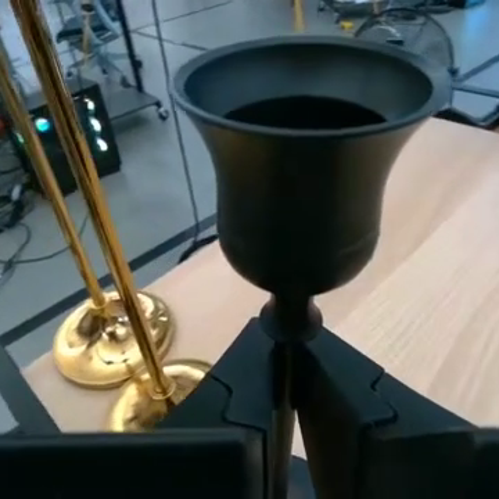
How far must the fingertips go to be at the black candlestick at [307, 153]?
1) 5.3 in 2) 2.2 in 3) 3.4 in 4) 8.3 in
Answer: 2) 2.2 in
